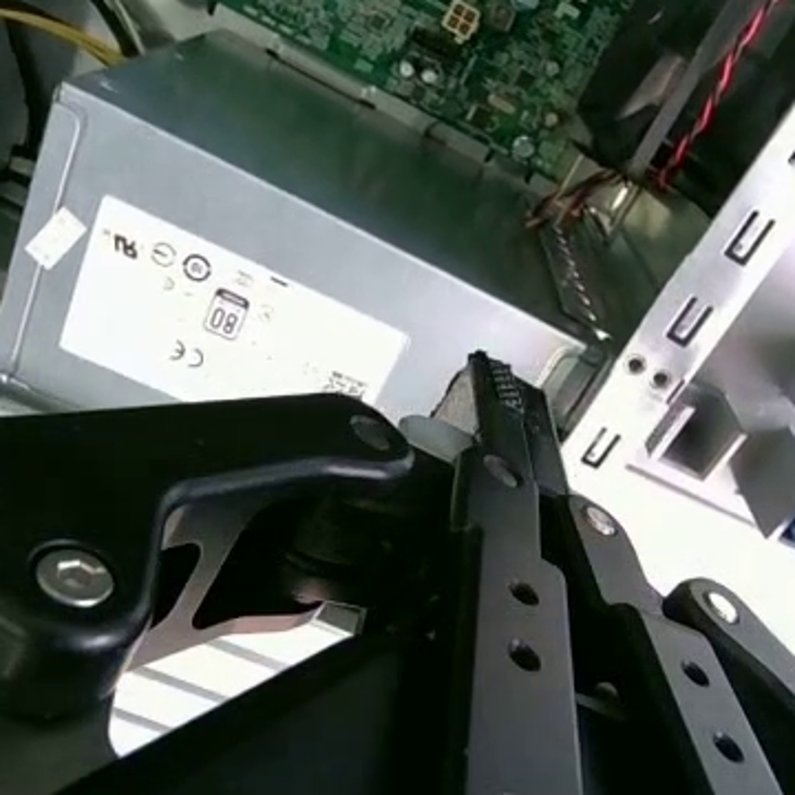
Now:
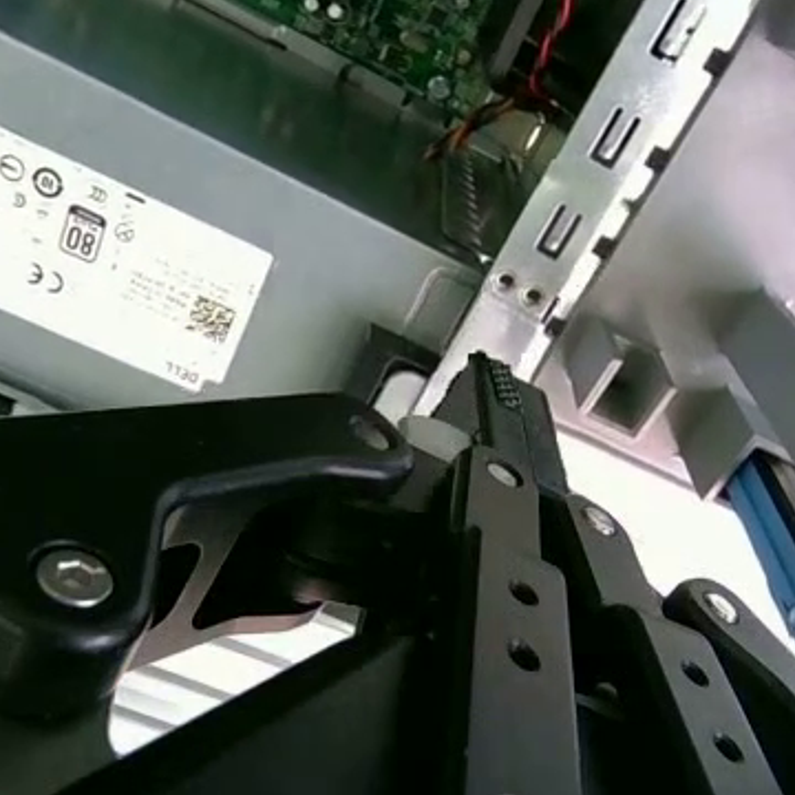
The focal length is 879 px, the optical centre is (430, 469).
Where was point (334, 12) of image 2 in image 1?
[428, 77]
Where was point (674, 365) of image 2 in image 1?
[739, 408]
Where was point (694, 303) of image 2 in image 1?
[759, 348]
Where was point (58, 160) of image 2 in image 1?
[209, 247]
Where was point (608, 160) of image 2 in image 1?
[740, 257]
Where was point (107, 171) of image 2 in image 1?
[253, 257]
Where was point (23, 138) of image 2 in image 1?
[177, 227]
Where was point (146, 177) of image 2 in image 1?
[289, 263]
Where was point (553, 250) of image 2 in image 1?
[682, 337]
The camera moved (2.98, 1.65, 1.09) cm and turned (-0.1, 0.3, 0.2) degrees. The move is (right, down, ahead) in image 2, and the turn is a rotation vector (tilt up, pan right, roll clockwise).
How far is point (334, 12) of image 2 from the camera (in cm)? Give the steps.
Match in image 1: (428, 77)
Lens distortion: small
Without the rotation = (428, 77) rotated by (0.1, -0.3, -0.2) degrees = (422, 75)
Disparity in x = 422 - 334 = 88 px
Pixels from centre = 422 - 430 = -8 px
Depth = (focal length * move right - pixels from centre * move ahead) / disparity = (879 * 2.98 - (-8) * 1.09) / 88 = (2619.42 - (-8.72)) / 88 = 2628.14 / 88 = 29.9 cm
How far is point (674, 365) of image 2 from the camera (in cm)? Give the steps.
Match in image 1: (739, 408)
Lens distortion: small
Without the rotation = (739, 408) rotated by (0.1, -0.3, -0.2) degrees = (734, 406)
Disparity in x = 734 - 674 = 60 px
Pixels from centre = 734 - 430 = 304 px
Depth = (focal length * move right - pixels from centre * move ahead) / disparity = (879 * 2.98 - 304 * 1.09) / 60 = (2619.42 - 331.36) / 60 = 2288.06 / 60 = 38.1 cm
